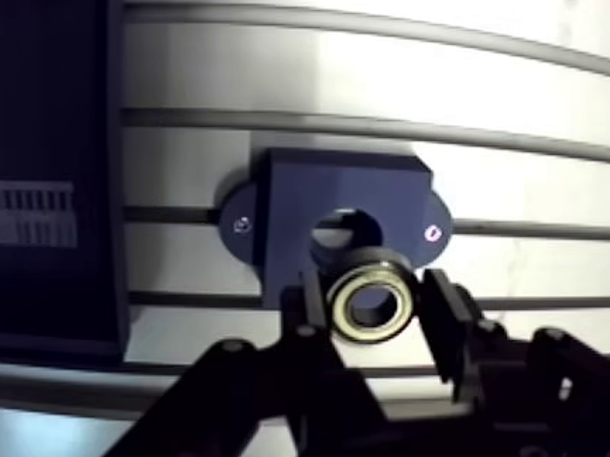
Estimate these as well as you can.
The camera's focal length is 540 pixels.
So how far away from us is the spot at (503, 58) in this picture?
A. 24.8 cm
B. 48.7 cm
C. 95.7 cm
A.
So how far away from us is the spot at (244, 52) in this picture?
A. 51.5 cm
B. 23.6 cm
B.
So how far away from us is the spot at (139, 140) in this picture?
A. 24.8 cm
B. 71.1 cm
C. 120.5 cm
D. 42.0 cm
A.
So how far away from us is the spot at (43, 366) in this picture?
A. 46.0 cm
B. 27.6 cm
B.
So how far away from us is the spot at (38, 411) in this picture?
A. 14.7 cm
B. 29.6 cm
B.
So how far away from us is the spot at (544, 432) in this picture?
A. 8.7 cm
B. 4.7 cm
A.
